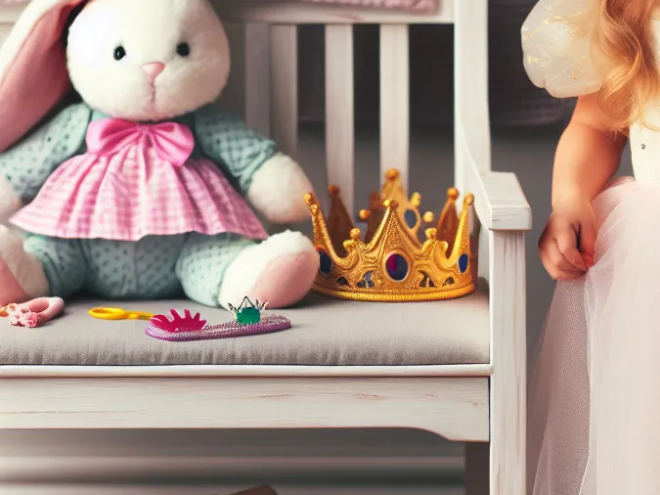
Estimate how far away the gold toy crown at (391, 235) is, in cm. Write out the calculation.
Edge pixels: (313, 235), (470, 235)
Actual span ≈ 12.3 cm
Span in the image = 470 - 313 = 157 px
Focal length ≈ 2770 px
Depth = focal length · actual span / span in the image = 2770 · 12.3 / 157 = 217.0 cm
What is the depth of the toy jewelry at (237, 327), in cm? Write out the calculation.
Edge pixels: (145, 333), (288, 318)
Actual span ≈ 10.7 cm
Span in the image = √((288 - 145)² + (333 - 318)²) = 144 px
Depth = focal length · actual span / span in the image = 2770 · 10.7 / 144 = 205.8 cm
